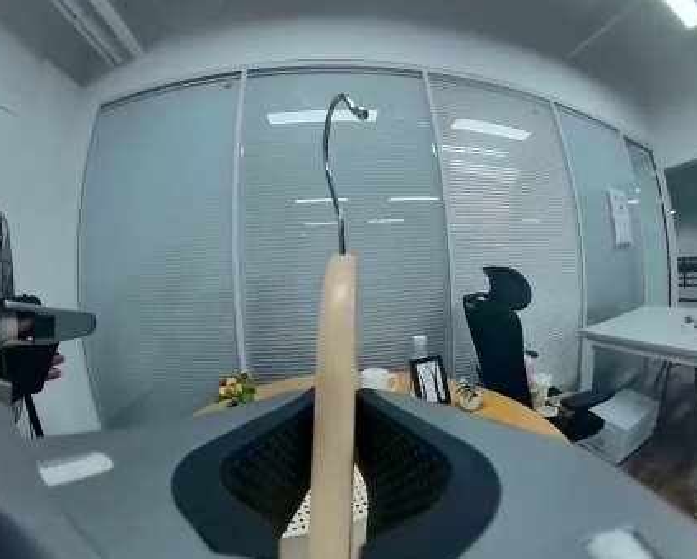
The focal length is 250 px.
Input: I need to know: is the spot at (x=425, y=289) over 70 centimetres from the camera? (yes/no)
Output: yes
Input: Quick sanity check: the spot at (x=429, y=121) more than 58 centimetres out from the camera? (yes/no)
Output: yes
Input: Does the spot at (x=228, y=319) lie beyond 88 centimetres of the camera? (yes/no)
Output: yes
